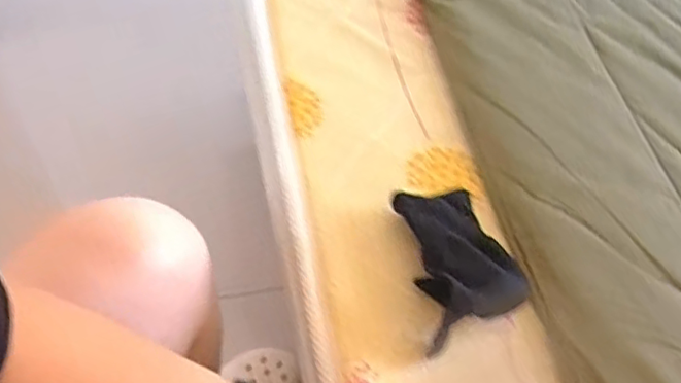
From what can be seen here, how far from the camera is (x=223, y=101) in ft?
3.75

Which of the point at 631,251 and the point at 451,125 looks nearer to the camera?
the point at 631,251

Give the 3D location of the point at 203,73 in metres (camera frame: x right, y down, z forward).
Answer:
(-0.250, -0.216, 1.132)

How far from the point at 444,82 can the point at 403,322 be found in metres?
0.24

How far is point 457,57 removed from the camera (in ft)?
1.97

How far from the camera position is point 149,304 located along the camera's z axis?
0.44m

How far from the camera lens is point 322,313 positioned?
47.1cm

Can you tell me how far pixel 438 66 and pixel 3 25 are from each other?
40.63 inches

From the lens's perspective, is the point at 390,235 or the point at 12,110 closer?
the point at 390,235

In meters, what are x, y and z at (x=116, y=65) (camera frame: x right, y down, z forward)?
(-0.402, -0.227, 1.114)

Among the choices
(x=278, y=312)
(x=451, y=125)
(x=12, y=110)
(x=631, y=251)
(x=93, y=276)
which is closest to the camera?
(x=93, y=276)

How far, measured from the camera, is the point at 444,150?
0.55 meters

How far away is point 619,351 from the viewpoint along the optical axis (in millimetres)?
457

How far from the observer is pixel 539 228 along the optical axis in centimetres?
51.3

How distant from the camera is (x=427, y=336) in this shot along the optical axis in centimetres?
45.9

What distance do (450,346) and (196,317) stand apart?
19.3 centimetres

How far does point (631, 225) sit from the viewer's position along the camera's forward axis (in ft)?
1.66

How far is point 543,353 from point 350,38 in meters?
0.34

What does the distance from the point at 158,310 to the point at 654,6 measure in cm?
58.2

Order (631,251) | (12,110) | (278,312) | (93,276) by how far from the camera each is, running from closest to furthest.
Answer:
(93,276), (631,251), (278,312), (12,110)

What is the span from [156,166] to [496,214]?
2.615 feet

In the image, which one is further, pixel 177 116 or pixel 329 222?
pixel 177 116

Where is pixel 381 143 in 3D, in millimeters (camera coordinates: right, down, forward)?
(37, -43, 551)
